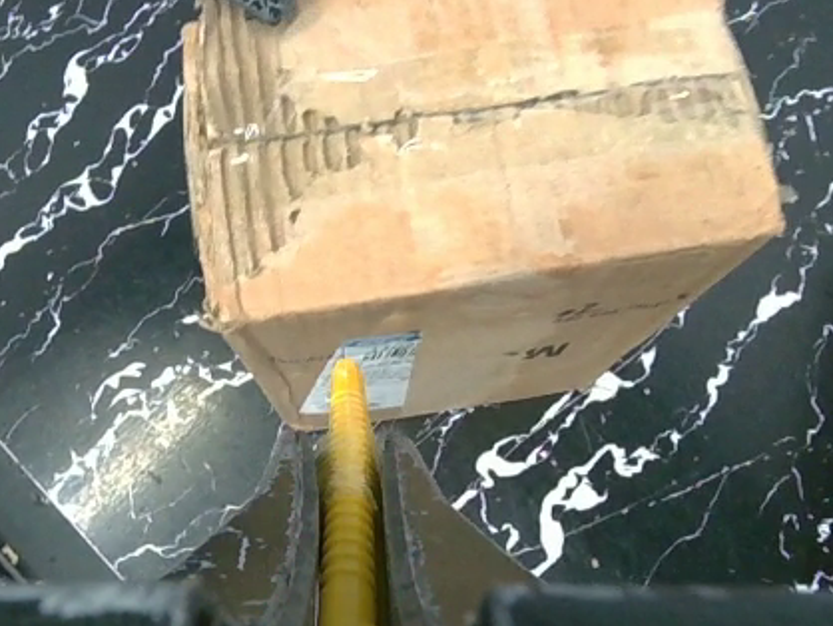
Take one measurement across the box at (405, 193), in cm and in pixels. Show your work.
Real size ≈ 16.5 cm
Endpoints: (195, 220), (766, 147)
Size in the image = √((766 - 195)² + (220 - 147)²) = 576 px
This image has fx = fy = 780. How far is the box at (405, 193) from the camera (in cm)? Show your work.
Distance = focal length × real size / size in the image = 780 × 16.5 / 576 = 22.3 cm
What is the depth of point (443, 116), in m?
0.228
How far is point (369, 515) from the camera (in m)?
0.121
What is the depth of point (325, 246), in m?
0.218
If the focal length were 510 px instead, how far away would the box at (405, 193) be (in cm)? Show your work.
Distance = focal length × real size / size in the image = 510 × 16.5 / 576 = 14.6 cm
